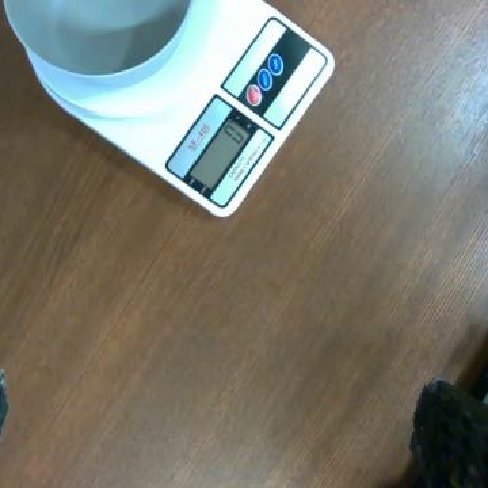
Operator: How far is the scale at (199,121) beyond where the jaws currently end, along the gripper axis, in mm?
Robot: The fingertips would draw level with the scale at (199,121) after a forward move of 266 mm.
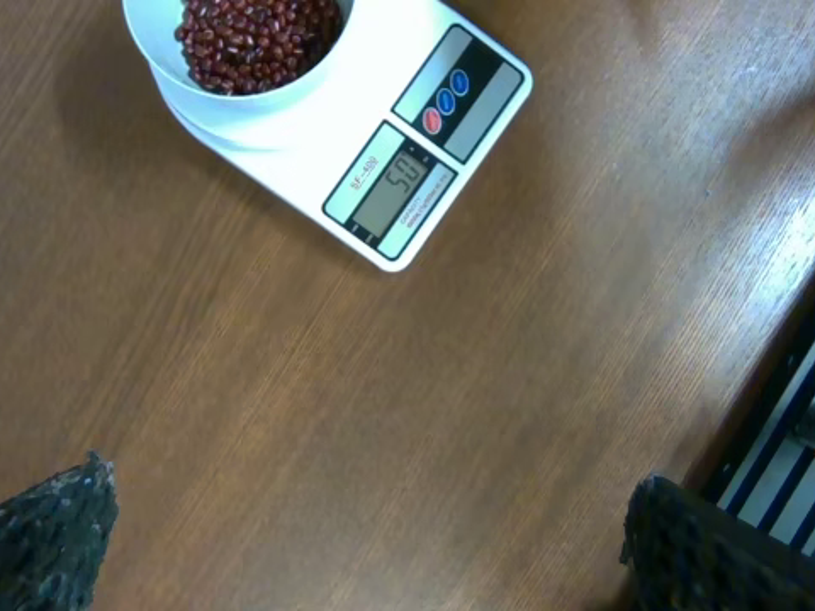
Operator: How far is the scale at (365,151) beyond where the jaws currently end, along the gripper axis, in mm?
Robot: The fingertips would draw level with the scale at (365,151) after a forward move of 268 mm.
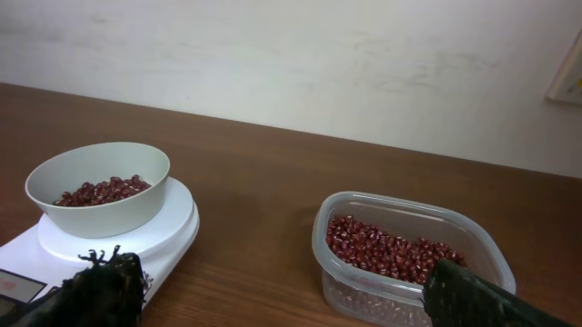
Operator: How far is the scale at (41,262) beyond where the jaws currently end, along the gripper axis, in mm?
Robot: The fingertips would draw level with the scale at (41,262) after a forward move of 127 mm.
